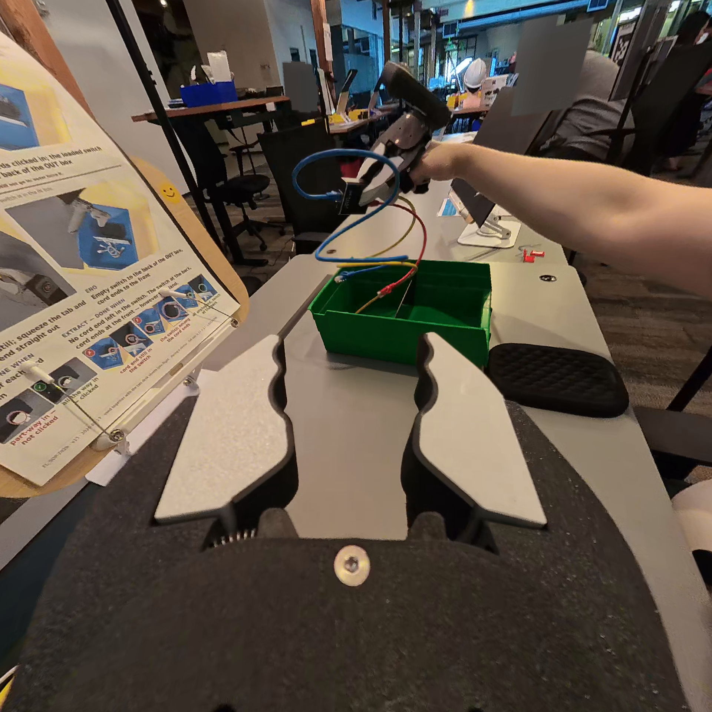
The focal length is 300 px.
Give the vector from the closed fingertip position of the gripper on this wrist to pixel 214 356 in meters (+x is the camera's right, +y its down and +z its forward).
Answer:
(-0.280, 0.009, 0.452)

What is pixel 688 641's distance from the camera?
24.7 centimetres

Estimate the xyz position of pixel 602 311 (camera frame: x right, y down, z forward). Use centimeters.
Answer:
(139.5, -25.3, 168.9)

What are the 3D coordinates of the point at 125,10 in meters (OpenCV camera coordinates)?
(-2.991, -4.476, 3.871)

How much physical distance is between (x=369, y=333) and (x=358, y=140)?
205.58 inches

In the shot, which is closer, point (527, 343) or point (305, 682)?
point (305, 682)

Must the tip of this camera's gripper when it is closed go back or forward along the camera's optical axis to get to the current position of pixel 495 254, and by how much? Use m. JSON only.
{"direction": "forward", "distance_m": 0.726}

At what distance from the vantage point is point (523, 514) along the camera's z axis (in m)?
0.061

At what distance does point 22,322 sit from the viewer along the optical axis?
258mm

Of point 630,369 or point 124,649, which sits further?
point 630,369

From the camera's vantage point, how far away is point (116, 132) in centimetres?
402.9

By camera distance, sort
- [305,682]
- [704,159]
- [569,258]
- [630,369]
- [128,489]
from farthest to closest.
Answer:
1. [704,159]
2. [569,258]
3. [630,369]
4. [128,489]
5. [305,682]

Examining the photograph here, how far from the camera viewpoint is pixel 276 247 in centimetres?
292.6

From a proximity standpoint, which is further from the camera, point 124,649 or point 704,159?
point 704,159

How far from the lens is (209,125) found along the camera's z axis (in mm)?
4891

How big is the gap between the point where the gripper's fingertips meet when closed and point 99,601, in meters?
0.114

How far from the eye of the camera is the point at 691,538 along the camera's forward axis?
0.343 m

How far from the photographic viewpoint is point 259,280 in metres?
2.261

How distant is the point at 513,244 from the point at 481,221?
21.3 centimetres

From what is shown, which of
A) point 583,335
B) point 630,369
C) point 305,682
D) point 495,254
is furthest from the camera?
point 630,369

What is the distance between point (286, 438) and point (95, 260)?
36.2cm

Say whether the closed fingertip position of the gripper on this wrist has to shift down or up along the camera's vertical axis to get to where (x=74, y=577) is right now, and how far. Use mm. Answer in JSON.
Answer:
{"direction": "down", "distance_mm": 46}

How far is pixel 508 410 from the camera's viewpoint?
0.087m

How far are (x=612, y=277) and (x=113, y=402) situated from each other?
255.9cm

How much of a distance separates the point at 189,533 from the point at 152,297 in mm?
374

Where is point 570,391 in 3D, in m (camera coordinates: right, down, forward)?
(0.302, 0.050, 0.421)

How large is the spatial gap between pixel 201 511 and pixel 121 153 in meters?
0.451
